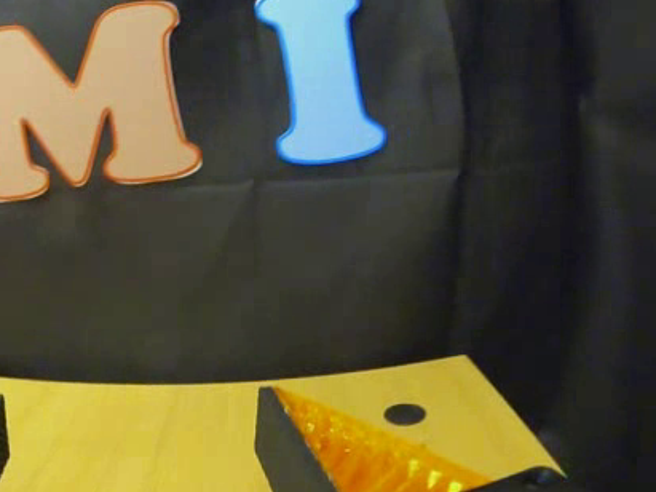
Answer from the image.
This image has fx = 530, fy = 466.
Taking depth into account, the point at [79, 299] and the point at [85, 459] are 12.6 inches apart.
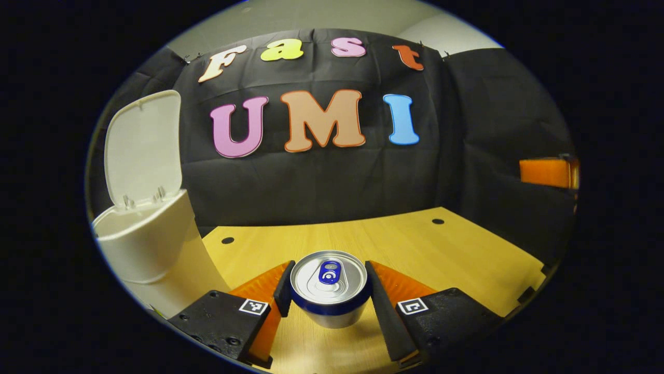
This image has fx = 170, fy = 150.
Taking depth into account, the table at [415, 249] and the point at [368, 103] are 25.9 inches apart.
